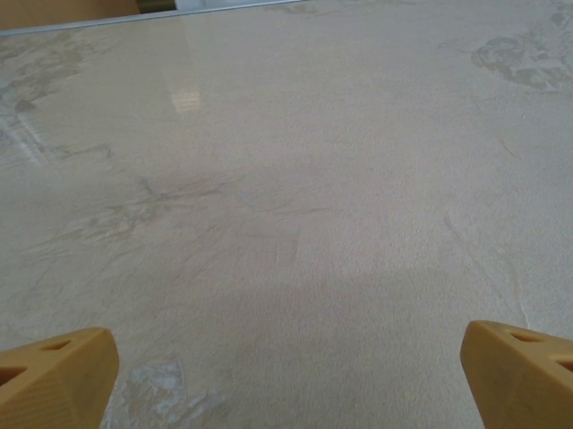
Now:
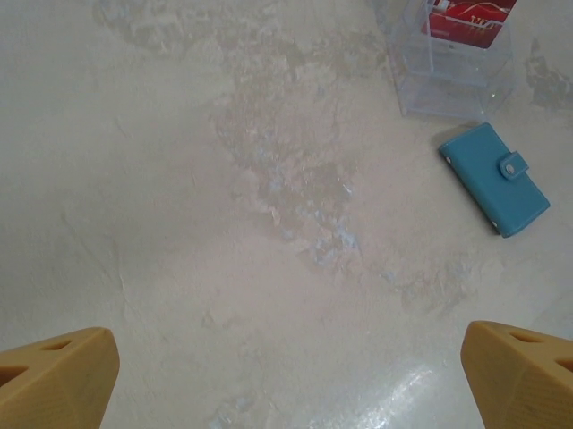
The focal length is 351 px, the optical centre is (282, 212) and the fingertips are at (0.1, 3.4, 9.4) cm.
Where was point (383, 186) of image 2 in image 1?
out of view
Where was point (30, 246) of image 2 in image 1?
[411, 241]
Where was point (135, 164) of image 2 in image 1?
[529, 185]
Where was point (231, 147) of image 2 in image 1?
out of view
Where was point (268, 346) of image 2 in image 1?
out of view
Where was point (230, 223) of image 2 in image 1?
out of view
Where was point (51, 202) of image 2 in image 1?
[434, 204]
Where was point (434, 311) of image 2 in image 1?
out of view
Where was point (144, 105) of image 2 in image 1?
[533, 132]
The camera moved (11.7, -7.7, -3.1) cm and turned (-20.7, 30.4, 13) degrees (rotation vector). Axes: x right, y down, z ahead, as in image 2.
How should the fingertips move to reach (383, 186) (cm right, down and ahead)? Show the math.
Same point in image 1: out of view, so can't triangulate
Depth ≈ 30.9 cm
Right of the camera = (x − centre x) × depth ÷ focal length = (383 − 282) × 30.9 ÷ 351 = 8.9 cm
Down from the camera = (y − centre y) × depth ÷ focal length = (186 − 212) × 30.9 ÷ 351 = -2.3 cm
From the fingertips = (right, down, depth) − fingertips = (8.9, -2.3, 30.9) − (0.1, 3.4, 9.4) = (8.8, -5.7, 21.5) cm
Would the fingertips close on that exact spot? no
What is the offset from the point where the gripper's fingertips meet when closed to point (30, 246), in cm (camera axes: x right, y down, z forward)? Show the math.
Same point in image 1: (411, 241)
Lens distortion: small
Without the rotation = (411, 241) rotated by (20.7, -30.4, -13) degrees = (208, 103)
Parallax in x = 208 − 30 = 178 px
Pixels from centre = 208 − 282 = -74 px
Depth = (focal length × move right − pixels from centre × move ahead) ÷ parallax = (351 × 11.7 − (-74) × (-3.1)) ÷ 178 = (4106.7 − 229.4) ÷ 178 = 3877.3 ÷ 178 = 21.8 cm
Right of the camera ≈ -15.9 cm
Down from the camera ≈ 2.2 cm
From the fingertips = (right, down, depth) − fingertips = (-15.9, 2.2, 21.8) − (0.1, 3.4, 9.4) = (-16.0, -1.2, 12.4) cm
Would the fingertips close on that exact spot? no
